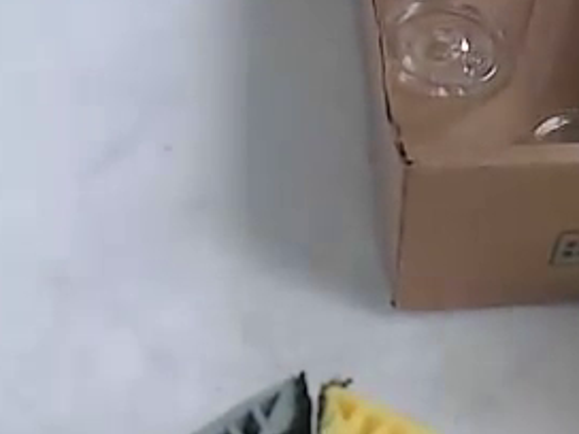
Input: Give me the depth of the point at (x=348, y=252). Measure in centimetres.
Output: 23.4cm
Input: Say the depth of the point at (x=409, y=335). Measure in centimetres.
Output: 22.0cm
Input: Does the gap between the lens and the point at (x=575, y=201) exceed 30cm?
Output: No
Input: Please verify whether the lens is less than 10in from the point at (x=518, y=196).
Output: Yes
